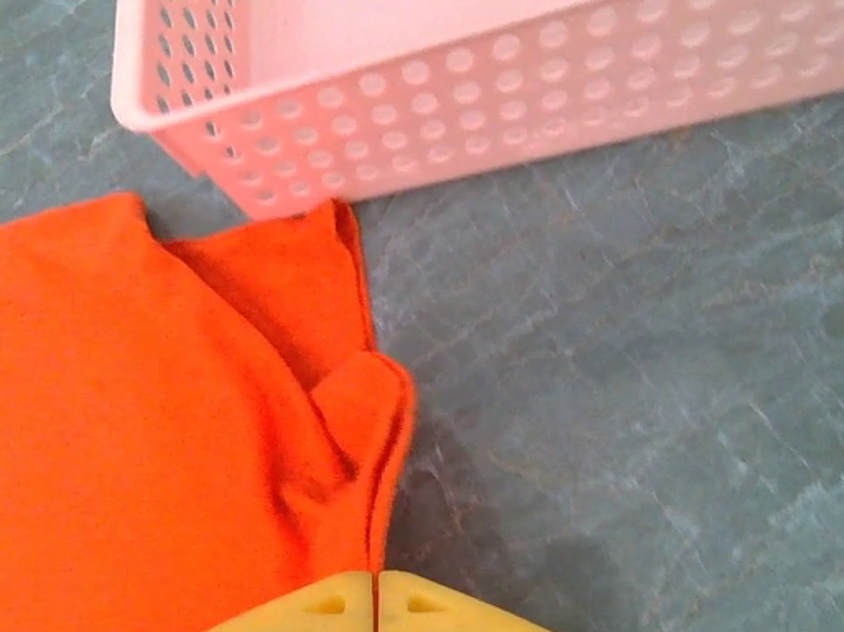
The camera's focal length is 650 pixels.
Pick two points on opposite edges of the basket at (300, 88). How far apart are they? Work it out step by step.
Actual size ≈ 25.4 cm
Edges: (112, 95), (816, 95)
Apparent size = 816 − 112 = 704 px
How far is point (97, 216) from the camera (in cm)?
30.1
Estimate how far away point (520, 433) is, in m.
0.23
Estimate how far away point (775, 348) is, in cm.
21.7
